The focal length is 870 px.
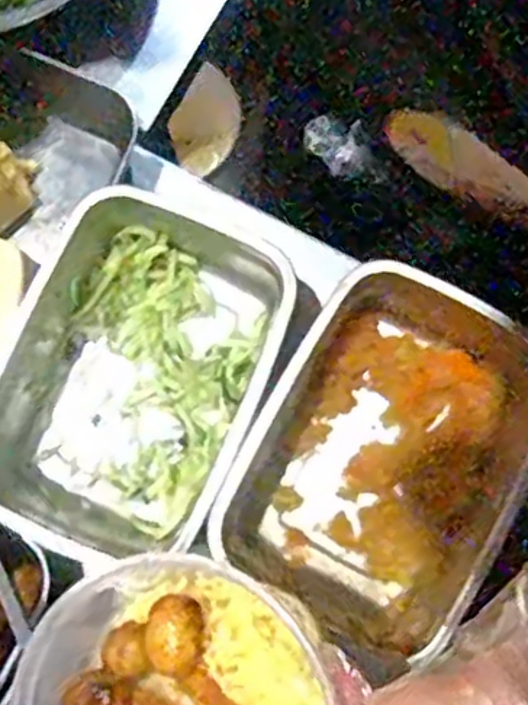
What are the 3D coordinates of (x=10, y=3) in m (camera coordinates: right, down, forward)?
(-0.146, -0.200, 0.484)

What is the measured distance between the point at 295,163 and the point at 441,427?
0.579 ft

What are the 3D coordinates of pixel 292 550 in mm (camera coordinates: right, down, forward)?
(16, 114, 511)

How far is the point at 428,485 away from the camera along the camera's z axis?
1.649ft

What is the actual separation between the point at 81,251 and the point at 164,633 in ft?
0.738

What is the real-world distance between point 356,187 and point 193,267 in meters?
0.110

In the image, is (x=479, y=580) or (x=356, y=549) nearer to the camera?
(x=479, y=580)

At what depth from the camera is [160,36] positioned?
0.596 metres

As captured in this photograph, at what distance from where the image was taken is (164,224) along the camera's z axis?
0.494 metres

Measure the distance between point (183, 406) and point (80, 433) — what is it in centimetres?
6.4

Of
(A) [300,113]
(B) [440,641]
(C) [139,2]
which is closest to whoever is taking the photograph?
(B) [440,641]

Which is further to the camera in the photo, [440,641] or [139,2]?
[139,2]

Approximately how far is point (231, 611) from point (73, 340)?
0.212 meters

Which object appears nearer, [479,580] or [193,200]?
[479,580]

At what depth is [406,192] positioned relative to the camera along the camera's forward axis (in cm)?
47.8

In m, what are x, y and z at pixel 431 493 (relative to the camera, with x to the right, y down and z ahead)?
(0.095, 0.080, 0.500)

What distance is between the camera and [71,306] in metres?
0.500

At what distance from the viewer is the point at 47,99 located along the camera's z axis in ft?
1.706

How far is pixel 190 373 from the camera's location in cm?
51.3

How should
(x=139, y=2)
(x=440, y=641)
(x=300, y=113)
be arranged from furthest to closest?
(x=139, y=2)
(x=300, y=113)
(x=440, y=641)

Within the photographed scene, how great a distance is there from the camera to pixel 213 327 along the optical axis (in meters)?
0.526

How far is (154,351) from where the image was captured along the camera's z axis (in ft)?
1.717

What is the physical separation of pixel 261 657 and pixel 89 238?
0.806 feet
